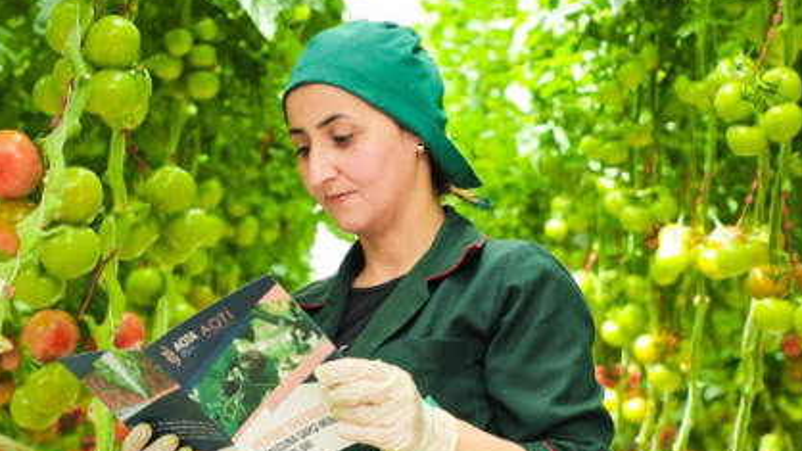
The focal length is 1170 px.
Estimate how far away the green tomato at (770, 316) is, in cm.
148.4
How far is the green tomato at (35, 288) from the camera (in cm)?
100.4
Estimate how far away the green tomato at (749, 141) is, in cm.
141.3
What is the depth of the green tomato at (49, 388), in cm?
106.1
